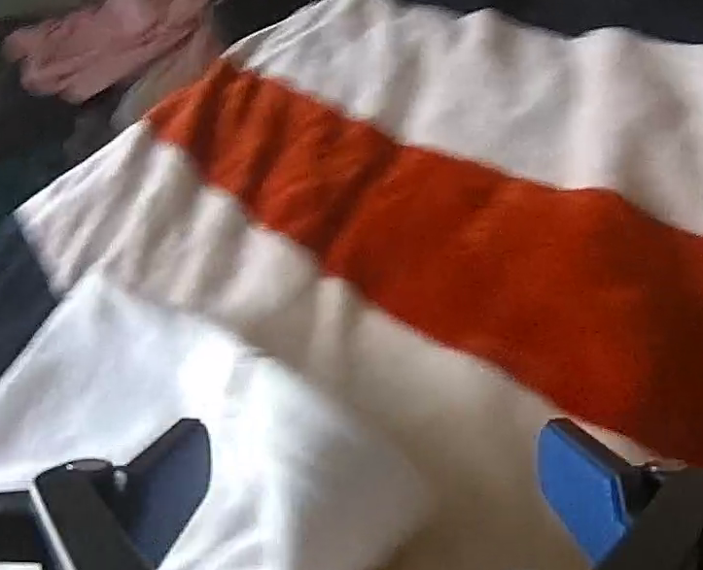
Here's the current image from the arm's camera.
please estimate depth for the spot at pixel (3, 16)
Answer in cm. About 118 cm.
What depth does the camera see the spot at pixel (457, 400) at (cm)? About 23 cm.
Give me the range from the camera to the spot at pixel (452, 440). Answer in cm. About 22 cm.
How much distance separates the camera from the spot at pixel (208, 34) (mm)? About 1046 mm.
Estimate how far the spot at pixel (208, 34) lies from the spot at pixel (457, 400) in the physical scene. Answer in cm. About 95 cm.
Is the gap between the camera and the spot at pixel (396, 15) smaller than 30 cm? No.
